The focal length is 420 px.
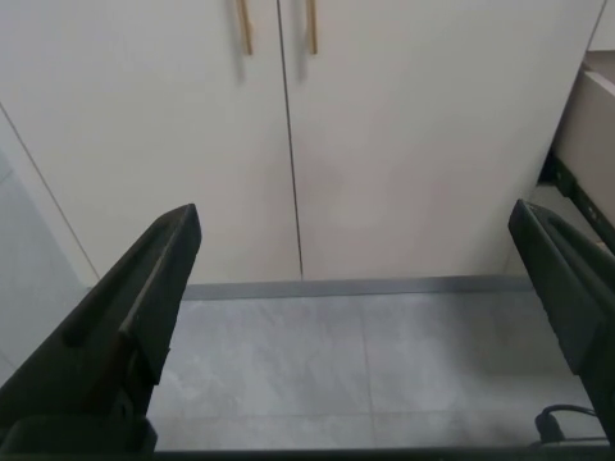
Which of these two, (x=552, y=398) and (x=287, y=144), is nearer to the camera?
(x=287, y=144)

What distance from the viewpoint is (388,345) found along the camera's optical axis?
778mm

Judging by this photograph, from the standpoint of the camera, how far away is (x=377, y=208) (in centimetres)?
64.5

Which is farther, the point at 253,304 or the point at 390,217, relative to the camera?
the point at 253,304

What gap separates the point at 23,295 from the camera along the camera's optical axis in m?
0.625

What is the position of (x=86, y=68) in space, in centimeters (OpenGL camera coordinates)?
(-25.8, 18.9, -50.3)

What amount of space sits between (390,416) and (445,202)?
1.181 feet

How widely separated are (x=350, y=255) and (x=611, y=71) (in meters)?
0.468

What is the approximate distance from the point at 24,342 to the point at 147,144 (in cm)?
34.9

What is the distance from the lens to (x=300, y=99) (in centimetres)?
52.6

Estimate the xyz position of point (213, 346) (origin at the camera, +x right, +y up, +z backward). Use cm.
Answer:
(-17.8, -22.0, -80.4)

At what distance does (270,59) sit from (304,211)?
9.23 inches

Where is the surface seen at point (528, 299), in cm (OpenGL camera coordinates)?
(44.5, -13.8, -82.4)

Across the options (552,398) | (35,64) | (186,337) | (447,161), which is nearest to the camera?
(35,64)

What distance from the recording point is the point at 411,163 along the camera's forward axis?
589mm

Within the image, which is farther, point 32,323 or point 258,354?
point 258,354

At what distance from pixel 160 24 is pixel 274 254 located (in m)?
0.377

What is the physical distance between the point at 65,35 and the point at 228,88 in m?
0.182

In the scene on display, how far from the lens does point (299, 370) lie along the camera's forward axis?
2.475ft

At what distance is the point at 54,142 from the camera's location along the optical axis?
571 mm

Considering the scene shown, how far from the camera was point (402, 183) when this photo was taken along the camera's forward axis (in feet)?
2.006

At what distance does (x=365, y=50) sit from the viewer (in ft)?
1.588

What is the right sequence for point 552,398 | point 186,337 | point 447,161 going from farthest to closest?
point 186,337
point 552,398
point 447,161
